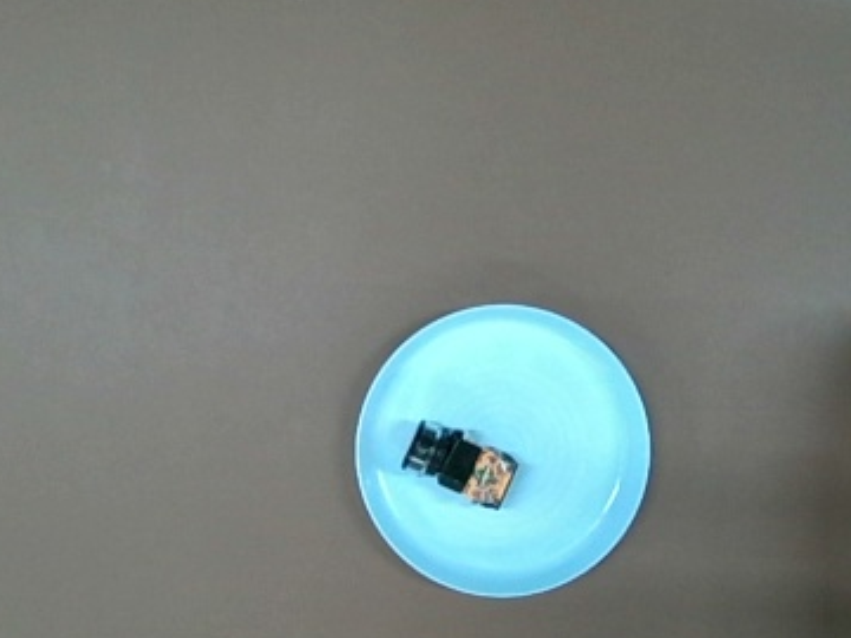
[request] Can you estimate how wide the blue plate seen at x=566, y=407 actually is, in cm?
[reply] ~18.8 cm.
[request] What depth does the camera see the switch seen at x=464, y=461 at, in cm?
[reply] ~56.6 cm.
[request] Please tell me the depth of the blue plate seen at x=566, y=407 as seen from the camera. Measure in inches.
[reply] ~23.3 in.
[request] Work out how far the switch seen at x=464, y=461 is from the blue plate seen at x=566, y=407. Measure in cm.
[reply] ~7.9 cm.
